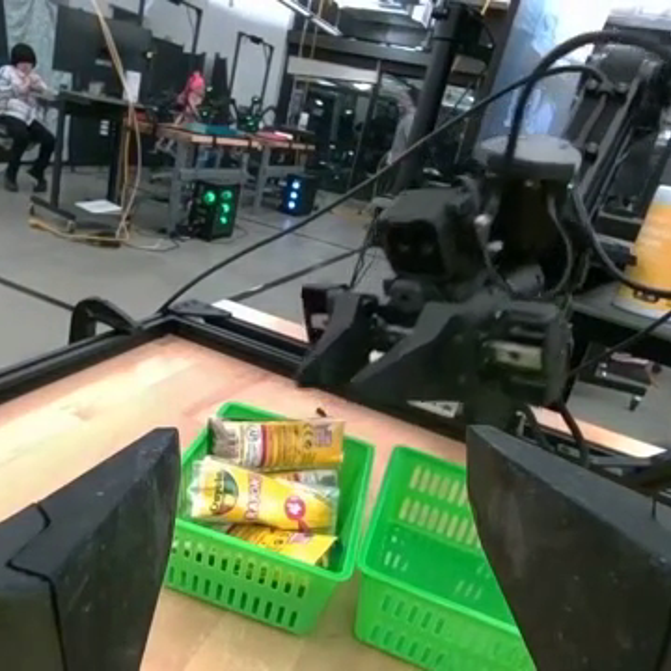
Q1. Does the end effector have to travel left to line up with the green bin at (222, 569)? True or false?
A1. true

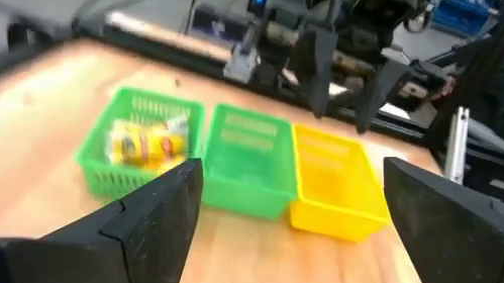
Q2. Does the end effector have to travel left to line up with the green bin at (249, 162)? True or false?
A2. true

